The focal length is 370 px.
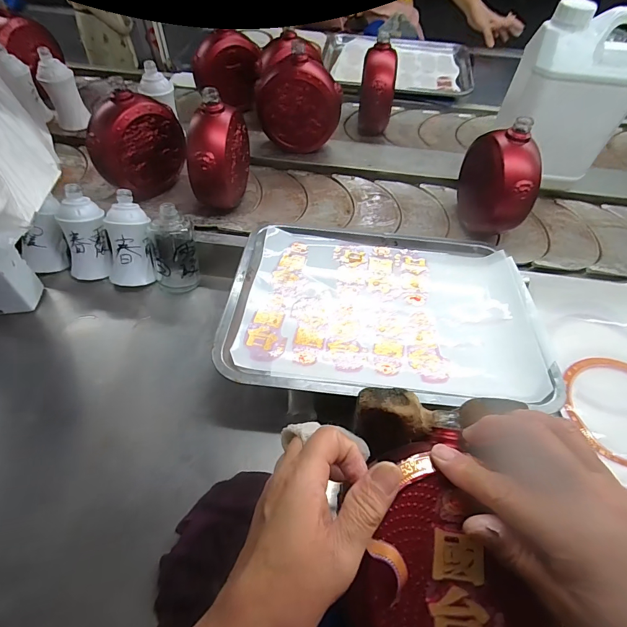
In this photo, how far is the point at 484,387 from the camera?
0.37 m

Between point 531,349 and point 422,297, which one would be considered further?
point 422,297

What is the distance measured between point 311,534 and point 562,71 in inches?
24.85

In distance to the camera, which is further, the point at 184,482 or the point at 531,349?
the point at 531,349

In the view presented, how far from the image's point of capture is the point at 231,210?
23.14 inches

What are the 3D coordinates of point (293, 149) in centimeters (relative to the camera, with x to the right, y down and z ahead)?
(-3.5, -29.5, 66.6)

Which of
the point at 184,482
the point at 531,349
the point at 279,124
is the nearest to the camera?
the point at 184,482

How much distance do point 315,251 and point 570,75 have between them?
1.357 ft

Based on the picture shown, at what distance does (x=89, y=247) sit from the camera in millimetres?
499

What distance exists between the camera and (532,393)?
0.36 meters

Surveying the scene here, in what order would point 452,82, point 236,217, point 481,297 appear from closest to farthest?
point 481,297 → point 236,217 → point 452,82

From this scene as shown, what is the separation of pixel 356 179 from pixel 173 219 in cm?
32.7

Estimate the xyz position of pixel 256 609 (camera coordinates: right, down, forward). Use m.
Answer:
(-0.028, 0.143, 0.179)

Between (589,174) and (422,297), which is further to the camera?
(589,174)

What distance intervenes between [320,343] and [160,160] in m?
0.40

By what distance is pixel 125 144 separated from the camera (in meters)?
0.52

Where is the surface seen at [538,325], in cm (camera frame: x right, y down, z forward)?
(24.9, 1.3, 41.2)

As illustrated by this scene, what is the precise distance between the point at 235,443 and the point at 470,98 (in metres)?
1.08

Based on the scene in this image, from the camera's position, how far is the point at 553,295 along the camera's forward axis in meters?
0.49

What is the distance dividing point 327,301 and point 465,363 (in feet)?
0.55

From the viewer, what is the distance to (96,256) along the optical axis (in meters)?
0.51

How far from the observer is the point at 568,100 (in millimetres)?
520

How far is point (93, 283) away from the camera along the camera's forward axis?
0.52 metres
